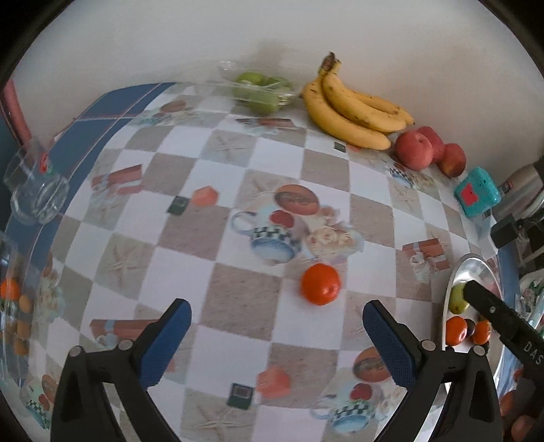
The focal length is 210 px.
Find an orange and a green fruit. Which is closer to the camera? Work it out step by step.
Orange: pixel (320, 283), depth: about 17.2 cm
Green fruit: pixel (263, 103), depth: about 28.4 cm
Comparison: 17.2 < 28.4
Closer to the camera: orange
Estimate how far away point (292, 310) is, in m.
0.188
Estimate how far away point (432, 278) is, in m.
0.224
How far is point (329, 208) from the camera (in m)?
0.242
